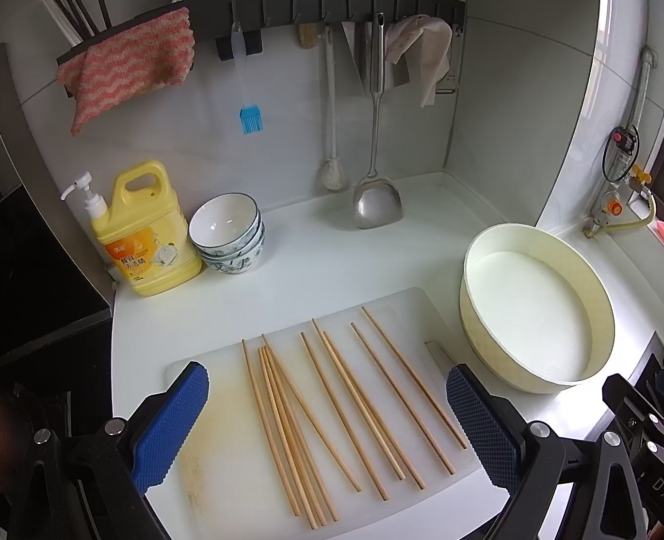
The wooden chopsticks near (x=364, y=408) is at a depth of 12.5 inches.
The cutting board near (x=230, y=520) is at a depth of 9.0 inches.
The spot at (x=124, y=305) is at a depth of 17.5 inches.
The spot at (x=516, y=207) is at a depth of 18.5 inches.
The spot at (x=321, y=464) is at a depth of 10.9 inches.
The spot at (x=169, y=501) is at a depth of 9.5 inches.
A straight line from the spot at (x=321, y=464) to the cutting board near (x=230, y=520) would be 5.1 inches long.
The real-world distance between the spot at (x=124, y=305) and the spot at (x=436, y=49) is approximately 26.3 inches.
